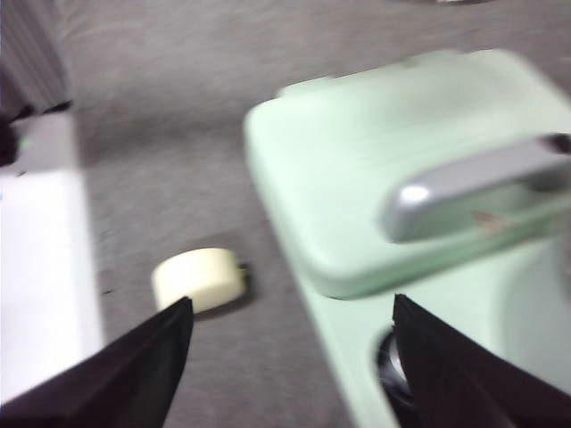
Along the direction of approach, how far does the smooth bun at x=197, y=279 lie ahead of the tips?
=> approx. 14.5 centimeters
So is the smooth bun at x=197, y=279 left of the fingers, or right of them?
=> left
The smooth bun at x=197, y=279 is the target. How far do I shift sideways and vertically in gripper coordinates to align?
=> left 6.8 centimeters; down 7.6 centimeters
